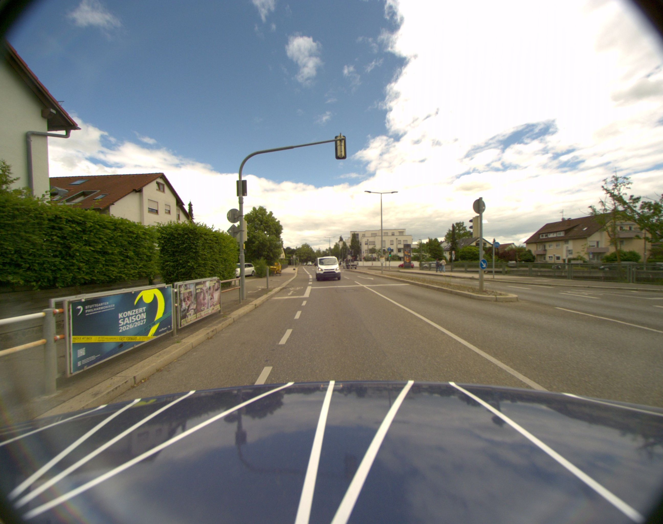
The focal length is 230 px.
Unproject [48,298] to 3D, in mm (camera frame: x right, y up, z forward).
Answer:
(-5911, -707, 4840)

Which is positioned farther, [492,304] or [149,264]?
[492,304]

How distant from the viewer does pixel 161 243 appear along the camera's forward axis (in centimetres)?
901

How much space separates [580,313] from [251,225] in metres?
28.5

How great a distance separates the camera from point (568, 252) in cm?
4210

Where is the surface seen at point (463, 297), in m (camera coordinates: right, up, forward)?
(5.17, -1.31, 9.18)

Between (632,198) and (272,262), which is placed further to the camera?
(272,262)

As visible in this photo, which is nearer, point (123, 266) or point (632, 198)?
point (123, 266)

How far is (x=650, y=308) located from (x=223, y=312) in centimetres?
1406

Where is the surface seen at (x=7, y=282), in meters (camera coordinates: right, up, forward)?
(-5.53, -0.30, 3.96)

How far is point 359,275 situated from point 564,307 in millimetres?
18024

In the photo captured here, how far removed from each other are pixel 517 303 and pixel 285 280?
54.9ft

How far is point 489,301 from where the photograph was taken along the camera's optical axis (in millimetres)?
8080

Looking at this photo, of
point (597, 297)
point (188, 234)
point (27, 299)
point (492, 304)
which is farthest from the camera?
point (597, 297)

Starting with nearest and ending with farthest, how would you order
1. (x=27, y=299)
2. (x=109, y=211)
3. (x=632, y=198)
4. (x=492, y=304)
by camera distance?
(x=27, y=299) → (x=492, y=304) → (x=632, y=198) → (x=109, y=211)

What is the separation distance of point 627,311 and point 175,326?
40.8 feet

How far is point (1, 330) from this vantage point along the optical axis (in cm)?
412

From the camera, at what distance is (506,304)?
7.91 metres

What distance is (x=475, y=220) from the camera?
937 centimetres

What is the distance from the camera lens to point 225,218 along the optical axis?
9.39 metres

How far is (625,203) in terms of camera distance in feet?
42.9

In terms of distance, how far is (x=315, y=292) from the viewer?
1273 centimetres

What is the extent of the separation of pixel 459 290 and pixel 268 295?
8879mm
